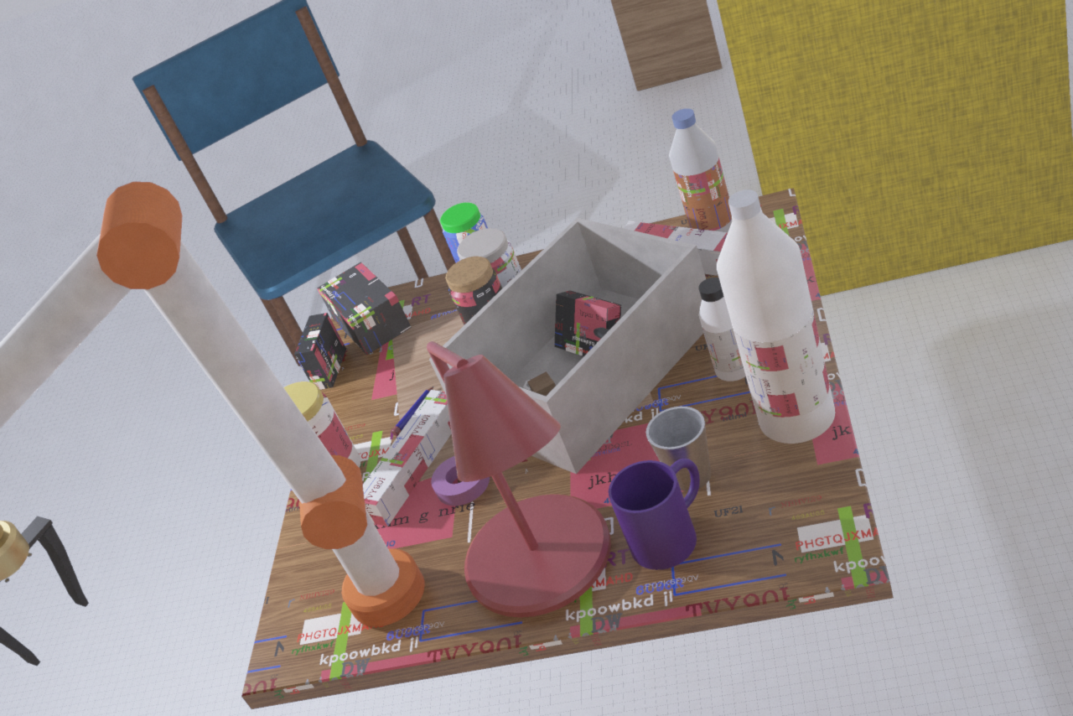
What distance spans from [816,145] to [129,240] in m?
1.786

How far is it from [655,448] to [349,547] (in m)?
0.350

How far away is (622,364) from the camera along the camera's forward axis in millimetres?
1524

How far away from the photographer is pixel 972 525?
224.5cm

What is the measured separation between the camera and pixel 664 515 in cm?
131.2

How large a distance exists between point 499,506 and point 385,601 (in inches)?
7.39

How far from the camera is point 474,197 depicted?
362.5 cm

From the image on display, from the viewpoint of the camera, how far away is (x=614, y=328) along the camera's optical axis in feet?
4.923

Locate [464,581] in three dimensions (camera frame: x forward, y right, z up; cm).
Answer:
(143.6, -8.1, -25.3)

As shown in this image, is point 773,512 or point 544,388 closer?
point 773,512

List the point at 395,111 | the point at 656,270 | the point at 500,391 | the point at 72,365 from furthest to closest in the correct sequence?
the point at 395,111, the point at 72,365, the point at 656,270, the point at 500,391

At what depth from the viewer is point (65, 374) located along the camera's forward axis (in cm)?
358.2

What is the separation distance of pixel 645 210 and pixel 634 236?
5.563ft

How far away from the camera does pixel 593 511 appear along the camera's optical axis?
56.34 inches

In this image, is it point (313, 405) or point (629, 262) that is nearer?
point (313, 405)

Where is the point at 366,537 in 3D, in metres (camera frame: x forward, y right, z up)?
(1.368, -0.183, -0.194)

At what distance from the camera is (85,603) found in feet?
4.620
